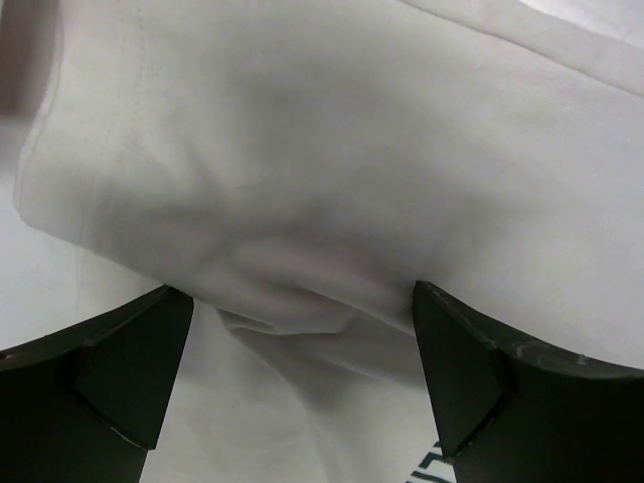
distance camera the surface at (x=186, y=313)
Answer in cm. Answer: 14.5
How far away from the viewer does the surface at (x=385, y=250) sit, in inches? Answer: 5.7
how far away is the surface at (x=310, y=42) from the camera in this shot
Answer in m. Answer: 0.118
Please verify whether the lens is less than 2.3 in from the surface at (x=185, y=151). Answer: no
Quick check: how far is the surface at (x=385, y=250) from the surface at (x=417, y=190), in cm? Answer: 2.5
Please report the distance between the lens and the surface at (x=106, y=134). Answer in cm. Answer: 13.6
